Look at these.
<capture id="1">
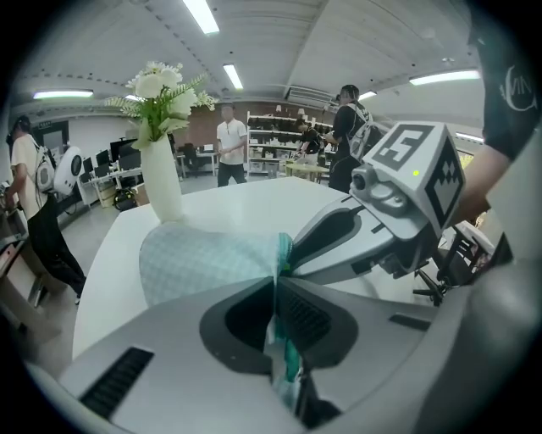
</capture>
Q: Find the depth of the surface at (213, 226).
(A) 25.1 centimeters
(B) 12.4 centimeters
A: (A) 25.1 centimeters
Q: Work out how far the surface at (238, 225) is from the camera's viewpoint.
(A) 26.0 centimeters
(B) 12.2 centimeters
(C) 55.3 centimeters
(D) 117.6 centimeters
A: (A) 26.0 centimeters
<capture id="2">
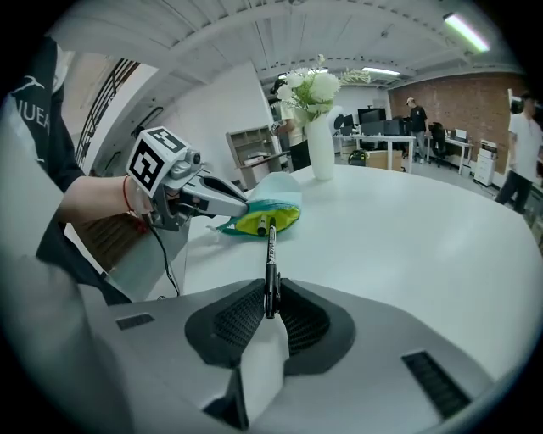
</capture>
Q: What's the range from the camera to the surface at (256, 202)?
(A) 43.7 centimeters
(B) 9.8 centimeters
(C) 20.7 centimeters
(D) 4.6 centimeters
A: (C) 20.7 centimeters
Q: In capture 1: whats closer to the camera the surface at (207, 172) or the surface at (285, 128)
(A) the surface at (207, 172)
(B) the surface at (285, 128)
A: (B) the surface at (285, 128)
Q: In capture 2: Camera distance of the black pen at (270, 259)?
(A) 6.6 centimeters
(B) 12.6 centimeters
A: (B) 12.6 centimeters
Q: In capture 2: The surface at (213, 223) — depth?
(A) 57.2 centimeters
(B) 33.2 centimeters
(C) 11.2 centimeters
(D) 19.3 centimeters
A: (B) 33.2 centimeters
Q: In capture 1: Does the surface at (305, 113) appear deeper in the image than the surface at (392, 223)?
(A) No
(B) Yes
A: (B) Yes
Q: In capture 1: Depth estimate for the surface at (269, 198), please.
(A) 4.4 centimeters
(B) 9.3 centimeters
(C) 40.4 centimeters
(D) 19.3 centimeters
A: (C) 40.4 centimeters
